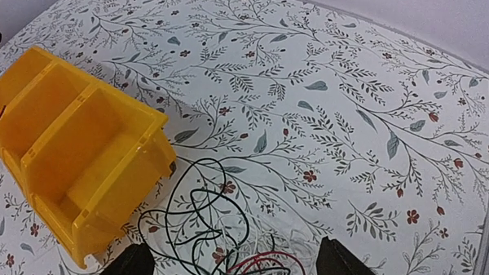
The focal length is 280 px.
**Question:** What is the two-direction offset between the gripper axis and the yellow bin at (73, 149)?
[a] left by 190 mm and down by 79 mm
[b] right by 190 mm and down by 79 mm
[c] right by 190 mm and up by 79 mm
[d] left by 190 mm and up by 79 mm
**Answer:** [a] left by 190 mm and down by 79 mm

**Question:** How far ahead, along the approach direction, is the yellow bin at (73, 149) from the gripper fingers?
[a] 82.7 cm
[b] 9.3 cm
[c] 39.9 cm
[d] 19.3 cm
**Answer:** [d] 19.3 cm

